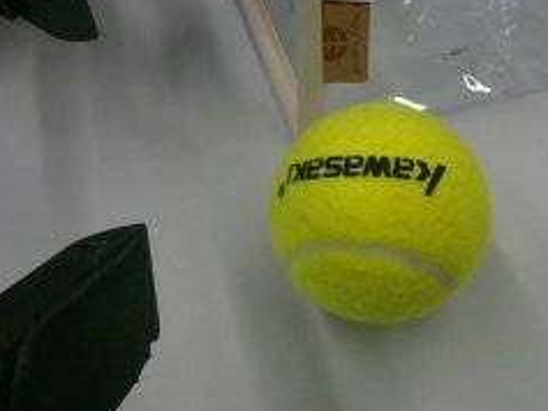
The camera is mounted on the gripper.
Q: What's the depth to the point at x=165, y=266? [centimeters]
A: 19.0 centimeters
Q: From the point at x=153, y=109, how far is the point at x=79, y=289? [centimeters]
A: 17.4 centimeters
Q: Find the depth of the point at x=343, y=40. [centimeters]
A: 18.6 centimeters
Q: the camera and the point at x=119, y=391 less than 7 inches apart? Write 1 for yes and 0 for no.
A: 1
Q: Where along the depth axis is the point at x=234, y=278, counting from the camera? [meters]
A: 0.184 meters
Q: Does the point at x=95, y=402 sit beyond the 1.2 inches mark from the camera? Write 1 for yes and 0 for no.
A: 1
